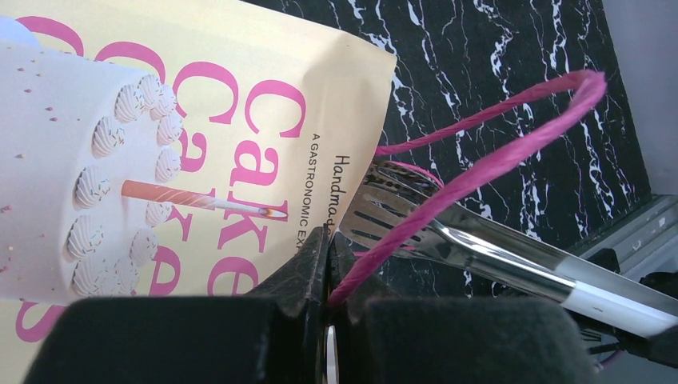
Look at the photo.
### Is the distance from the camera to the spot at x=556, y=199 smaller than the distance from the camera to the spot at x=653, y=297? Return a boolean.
false

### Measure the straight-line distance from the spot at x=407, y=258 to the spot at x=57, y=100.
31.6 cm

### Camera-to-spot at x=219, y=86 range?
17.0 cm

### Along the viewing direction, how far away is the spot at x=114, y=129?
12.2 cm

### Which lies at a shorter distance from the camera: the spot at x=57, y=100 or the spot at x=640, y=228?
the spot at x=57, y=100

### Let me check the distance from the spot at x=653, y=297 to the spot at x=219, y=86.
27.4 cm

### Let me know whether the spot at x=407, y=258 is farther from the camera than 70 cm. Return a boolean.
false

